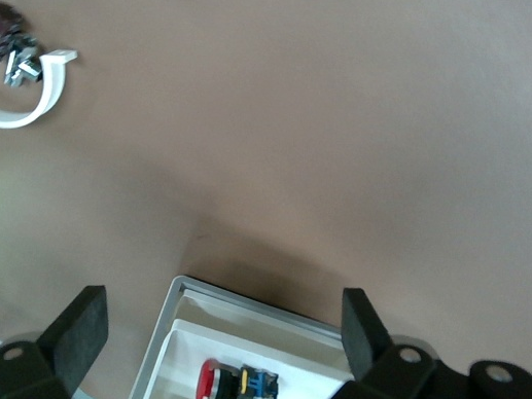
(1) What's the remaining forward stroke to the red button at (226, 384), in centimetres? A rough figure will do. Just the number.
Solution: 33
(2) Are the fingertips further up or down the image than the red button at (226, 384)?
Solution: up
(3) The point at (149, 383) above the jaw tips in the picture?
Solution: no
